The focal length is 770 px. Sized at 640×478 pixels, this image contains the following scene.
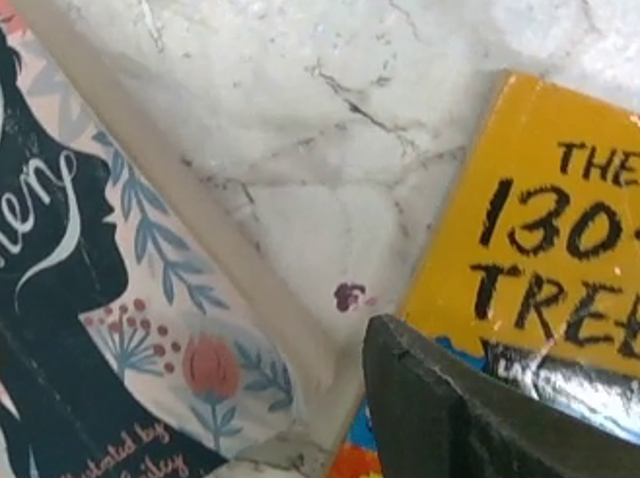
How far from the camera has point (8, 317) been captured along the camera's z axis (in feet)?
0.669

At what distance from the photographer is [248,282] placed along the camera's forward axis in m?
0.198

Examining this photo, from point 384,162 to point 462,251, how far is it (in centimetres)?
3.5

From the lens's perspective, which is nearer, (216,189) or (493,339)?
(493,339)

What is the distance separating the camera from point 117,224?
19.0 centimetres

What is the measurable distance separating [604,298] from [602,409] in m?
0.028

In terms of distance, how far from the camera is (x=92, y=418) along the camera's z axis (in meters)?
0.206

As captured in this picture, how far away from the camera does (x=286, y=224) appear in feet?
0.720

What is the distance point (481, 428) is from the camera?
9.2cm

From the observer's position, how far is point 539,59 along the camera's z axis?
8.09 inches

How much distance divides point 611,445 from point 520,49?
139mm

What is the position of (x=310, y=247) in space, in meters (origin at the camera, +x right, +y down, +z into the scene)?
(-0.003, 0.002, 0.220)

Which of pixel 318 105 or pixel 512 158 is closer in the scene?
pixel 512 158

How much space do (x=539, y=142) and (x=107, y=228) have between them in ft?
0.353

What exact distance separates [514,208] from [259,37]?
0.082 metres

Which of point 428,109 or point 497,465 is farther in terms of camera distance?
point 428,109

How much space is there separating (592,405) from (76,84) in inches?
5.95

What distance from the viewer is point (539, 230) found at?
0.629ft

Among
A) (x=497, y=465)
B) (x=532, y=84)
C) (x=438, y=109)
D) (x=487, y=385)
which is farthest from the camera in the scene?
(x=438, y=109)

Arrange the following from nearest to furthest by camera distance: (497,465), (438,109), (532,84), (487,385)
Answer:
(497,465)
(487,385)
(532,84)
(438,109)

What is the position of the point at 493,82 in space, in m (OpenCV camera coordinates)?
(0.045, -0.041, 0.208)

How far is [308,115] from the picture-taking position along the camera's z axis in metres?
0.213

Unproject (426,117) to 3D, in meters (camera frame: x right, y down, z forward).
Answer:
(0.028, -0.033, 0.211)
